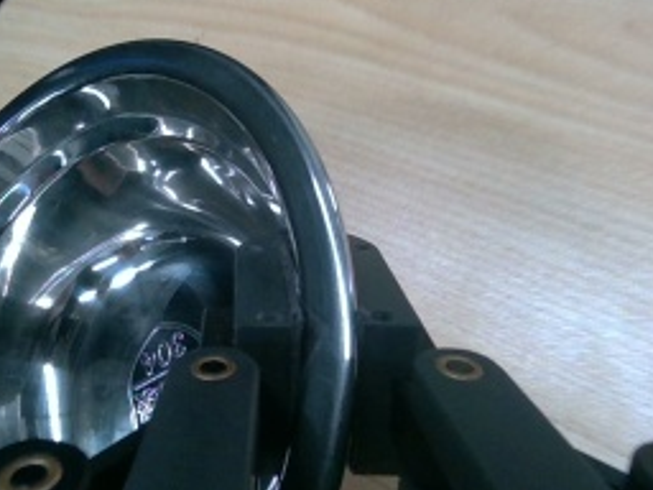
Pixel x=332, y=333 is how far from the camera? ~7.4 cm.
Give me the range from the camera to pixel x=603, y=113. ~14.9 cm.
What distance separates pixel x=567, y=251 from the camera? ~13.8 cm.
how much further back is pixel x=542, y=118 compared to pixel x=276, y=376 ~8.1 cm.
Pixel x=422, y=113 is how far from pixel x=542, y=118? ~3.3 cm.
